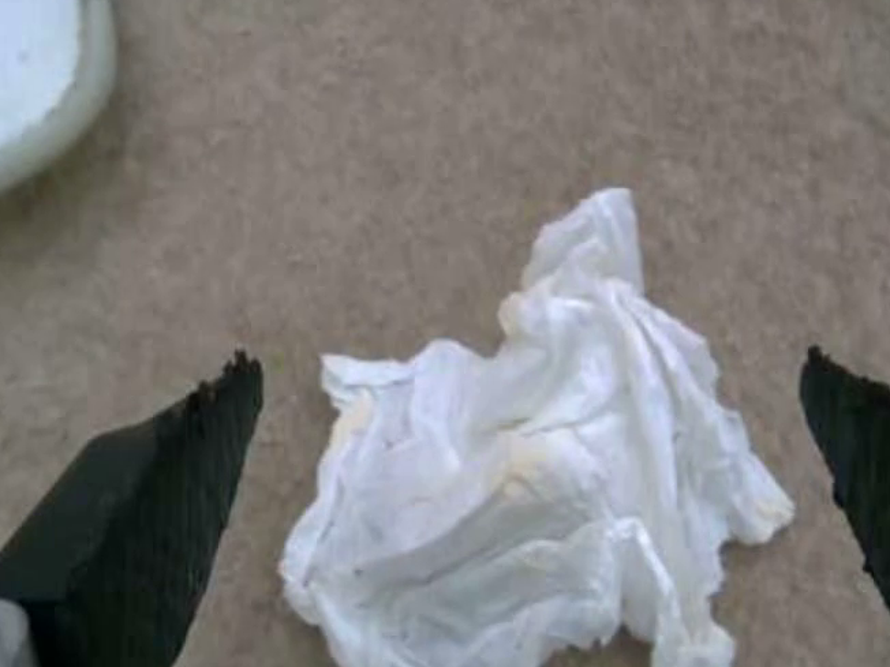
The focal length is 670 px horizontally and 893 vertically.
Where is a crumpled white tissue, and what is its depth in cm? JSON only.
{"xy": [523, 508], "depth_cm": 15.5}
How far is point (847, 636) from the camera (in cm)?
16.5
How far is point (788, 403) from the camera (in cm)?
18.7
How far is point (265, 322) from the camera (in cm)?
18.5
